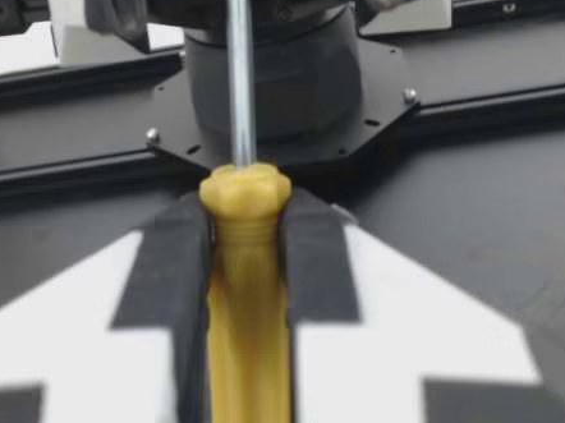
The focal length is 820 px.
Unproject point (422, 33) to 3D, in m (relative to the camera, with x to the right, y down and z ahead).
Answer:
(0.128, -0.163, 0.757)

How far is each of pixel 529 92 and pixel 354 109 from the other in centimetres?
13.0

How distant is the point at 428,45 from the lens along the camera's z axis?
2.425ft

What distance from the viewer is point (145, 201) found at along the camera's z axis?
58.6cm

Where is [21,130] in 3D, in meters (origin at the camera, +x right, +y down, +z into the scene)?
(-0.228, -0.071, 0.700)

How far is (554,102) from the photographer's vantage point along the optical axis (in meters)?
0.610

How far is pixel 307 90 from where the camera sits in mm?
568

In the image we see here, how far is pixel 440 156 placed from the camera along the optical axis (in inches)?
23.19

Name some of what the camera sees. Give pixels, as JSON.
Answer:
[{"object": "handle", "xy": [246, 320]}, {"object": "shaft", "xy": [238, 40]}]

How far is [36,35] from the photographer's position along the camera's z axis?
0.778 m

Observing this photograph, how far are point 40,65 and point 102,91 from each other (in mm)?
73

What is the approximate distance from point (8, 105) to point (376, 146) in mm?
357

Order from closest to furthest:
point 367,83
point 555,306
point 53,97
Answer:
point 555,306 → point 367,83 → point 53,97

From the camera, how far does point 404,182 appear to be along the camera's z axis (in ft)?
1.864

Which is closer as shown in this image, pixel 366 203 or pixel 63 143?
pixel 366 203

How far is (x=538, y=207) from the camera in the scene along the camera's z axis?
527 mm

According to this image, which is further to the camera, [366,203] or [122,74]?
[122,74]

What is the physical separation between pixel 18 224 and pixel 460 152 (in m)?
0.323
